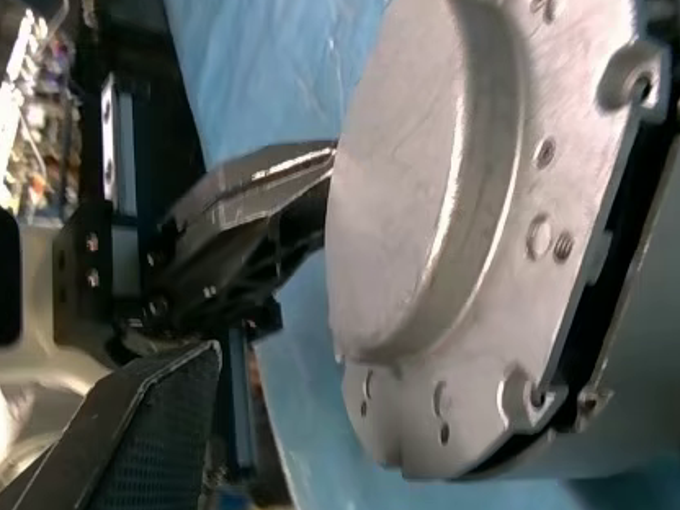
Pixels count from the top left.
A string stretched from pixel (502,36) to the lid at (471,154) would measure 0.7 inches.
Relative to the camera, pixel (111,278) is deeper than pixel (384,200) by 2.4 inches.
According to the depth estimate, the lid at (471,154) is 3.2 inches from the camera.
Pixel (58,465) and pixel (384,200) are 2.3 inches apart.
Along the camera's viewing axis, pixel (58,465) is 2.6 inches out.
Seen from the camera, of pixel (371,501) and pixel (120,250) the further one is pixel (371,501).
